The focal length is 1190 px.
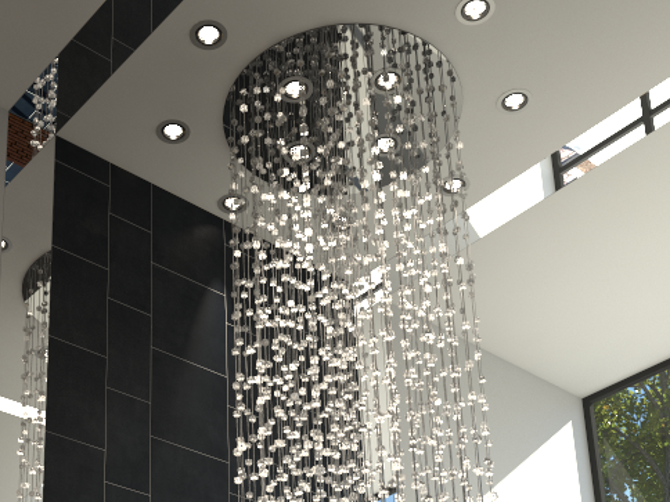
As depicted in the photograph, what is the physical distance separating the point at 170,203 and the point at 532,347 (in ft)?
10.4

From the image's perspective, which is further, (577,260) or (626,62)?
(577,260)

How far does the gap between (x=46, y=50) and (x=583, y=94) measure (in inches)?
113

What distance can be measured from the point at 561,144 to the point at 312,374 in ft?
7.64

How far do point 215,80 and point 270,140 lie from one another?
19.2 inches

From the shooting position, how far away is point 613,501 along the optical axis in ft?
30.6

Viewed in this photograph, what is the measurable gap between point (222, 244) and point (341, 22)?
1638 millimetres

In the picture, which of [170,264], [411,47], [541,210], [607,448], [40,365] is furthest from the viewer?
[607,448]

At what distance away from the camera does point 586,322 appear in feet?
29.6

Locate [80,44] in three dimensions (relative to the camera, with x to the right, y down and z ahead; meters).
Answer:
(-1.30, -1.01, 6.55)

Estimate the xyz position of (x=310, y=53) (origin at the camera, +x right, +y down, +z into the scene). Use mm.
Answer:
(-140, -964, 6719)

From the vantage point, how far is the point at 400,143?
664cm

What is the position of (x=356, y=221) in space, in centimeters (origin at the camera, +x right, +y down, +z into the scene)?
(10, -13, 635)

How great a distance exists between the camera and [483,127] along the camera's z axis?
23.9 ft

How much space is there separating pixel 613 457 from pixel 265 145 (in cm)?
405

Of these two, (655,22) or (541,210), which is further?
(541,210)

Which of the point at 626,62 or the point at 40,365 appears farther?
the point at 626,62

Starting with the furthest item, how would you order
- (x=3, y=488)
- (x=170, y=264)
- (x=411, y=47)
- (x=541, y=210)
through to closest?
(x=541, y=210) > (x=170, y=264) > (x=411, y=47) > (x=3, y=488)

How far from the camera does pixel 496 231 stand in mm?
8061

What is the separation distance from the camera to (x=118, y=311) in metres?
6.74

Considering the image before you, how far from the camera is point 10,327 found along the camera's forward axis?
6.14 metres

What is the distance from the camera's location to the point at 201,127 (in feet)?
23.3

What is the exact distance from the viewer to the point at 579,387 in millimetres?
9791
